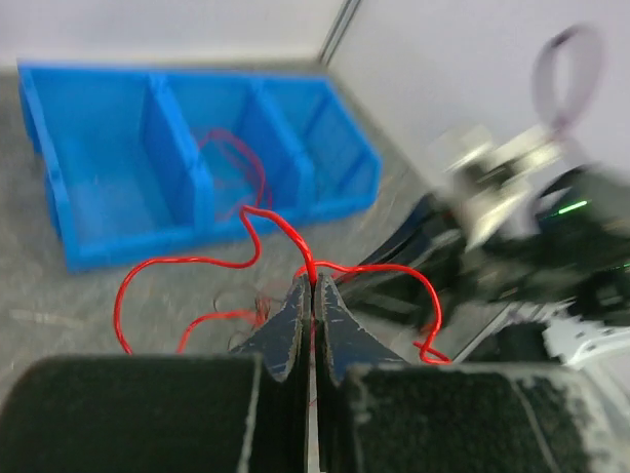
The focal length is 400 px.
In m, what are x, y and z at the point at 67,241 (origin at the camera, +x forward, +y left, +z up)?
(0.409, 0.253, -0.005)

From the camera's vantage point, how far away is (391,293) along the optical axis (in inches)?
12.36

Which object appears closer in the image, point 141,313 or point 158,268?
point 141,313

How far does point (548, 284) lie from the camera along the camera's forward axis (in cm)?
30.5

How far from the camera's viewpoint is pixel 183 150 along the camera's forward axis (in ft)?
1.596

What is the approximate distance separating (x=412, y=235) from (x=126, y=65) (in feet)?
2.119

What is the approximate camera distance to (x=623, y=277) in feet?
1.003

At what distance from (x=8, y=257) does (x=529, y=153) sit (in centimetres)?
51.7

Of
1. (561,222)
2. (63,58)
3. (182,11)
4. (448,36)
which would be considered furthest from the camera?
(448,36)

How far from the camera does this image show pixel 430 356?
0.613m

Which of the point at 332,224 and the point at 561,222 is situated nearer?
the point at 561,222

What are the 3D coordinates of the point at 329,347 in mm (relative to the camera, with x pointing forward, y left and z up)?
(84, -3, -23)

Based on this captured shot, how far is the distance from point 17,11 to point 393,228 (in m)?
0.661

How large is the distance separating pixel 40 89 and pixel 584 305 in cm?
62.1

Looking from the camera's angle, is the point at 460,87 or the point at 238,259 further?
the point at 460,87

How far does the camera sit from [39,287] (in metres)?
0.440

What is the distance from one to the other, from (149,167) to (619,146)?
0.744 meters

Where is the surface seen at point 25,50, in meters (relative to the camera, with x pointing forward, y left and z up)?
(0.604, 0.436, 0.280)

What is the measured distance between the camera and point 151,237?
1.538 ft

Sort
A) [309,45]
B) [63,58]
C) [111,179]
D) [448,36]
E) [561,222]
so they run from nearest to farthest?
[561,222] → [111,179] → [63,58] → [448,36] → [309,45]

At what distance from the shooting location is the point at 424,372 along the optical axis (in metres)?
0.033

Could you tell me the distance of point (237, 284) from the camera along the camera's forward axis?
0.544 m
